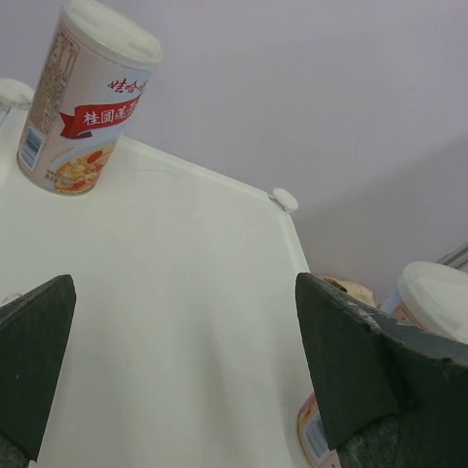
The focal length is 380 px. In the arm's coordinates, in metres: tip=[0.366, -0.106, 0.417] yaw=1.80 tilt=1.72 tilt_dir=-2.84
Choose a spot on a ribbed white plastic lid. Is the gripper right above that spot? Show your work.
Ribbed white plastic lid: at (117, 38)
Going straight down, the gripper lands at: (100, 388)
Offset right in the image ≈ -0.060 m, after correcting for the viewing angle (in raw pixels, the point is right of the landing spot)
Offset up in the image ≈ 0.148 m
Image right, in the arm's axes = (cos(yaw), sin(yaw)) = (cos(1.80), sin(1.80)) = (-0.227, 0.974)
Image up, in the arm's axes = (-sin(yaw), cos(yaw)) = (-0.974, -0.227)
Move = offset right × image right + offset up × image up = -0.060 × (-0.227, 0.974) + 0.148 × (-0.974, -0.227) = (-0.131, -0.092) m
Target = tip + move = (0.366, -0.106) + (-0.131, -0.092) = (0.235, -0.198) m
Length of the move = √((-0.131)² + (-0.092)²) = 0.160 m
Lined up (within 0.02 m)? 0.160 ≥ 0.02, so no
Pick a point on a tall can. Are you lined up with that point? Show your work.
Tall can: at (101, 60)
Going straight down, the gripper lands at: (100, 388)
Offset right in the image ≈ -0.062 m
Offset up in the image ≈ 0.134 m
Image right, in the arm's axes = (cos(yaw), sin(yaw)) = (cos(1.80), sin(1.80)) = (-0.227, 0.974)
Image up, in the arm's axes = (-sin(yaw), cos(yaw)) = (-0.974, -0.227)
Move = offset right × image right + offset up × image up = -0.062 × (-0.227, 0.974) + 0.134 × (-0.974, -0.227) = (-0.116, -0.091) m
Target = tip + move = (0.366, -0.106) + (-0.116, -0.091) = (0.250, -0.197) m
Length of the move = √((-0.116)² + (-0.091)²) = 0.147 m
Lined up (within 0.02 m)? 0.147 ≥ 0.02, so no
